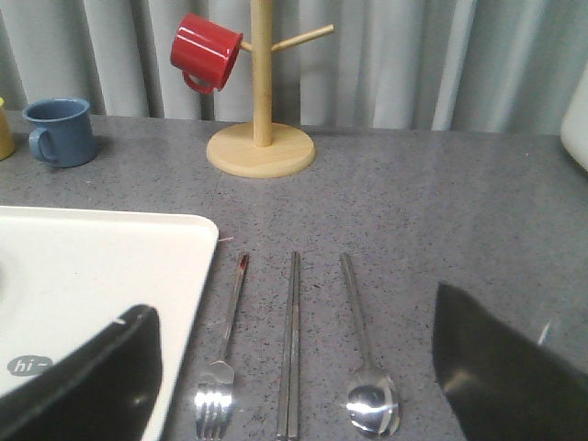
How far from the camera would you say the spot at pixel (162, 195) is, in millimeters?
The spot at pixel (162, 195) sits about 526 millimeters away.
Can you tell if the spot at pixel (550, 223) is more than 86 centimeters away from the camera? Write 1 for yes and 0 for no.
0
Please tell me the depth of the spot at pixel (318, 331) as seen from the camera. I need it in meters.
Close to 0.369 meters.
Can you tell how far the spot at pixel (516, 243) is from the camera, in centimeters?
I'd say 47.2 centimeters.
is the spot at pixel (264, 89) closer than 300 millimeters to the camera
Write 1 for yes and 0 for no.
0
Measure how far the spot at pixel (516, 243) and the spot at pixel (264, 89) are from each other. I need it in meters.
~0.349 meters
